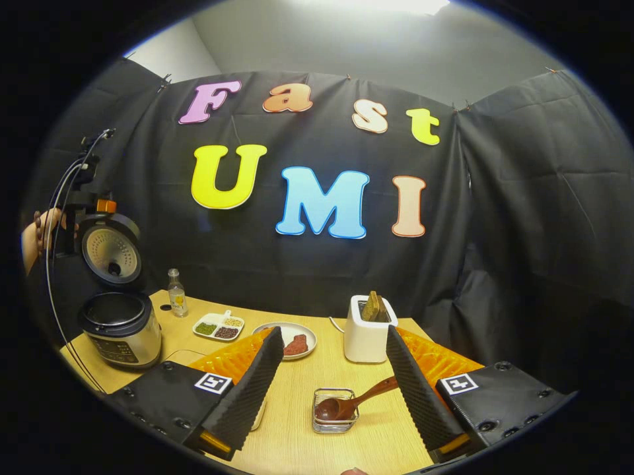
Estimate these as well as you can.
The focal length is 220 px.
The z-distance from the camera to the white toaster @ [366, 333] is 459 mm.
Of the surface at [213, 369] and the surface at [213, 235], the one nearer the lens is the surface at [213, 369].
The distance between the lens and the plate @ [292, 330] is 640 mm.
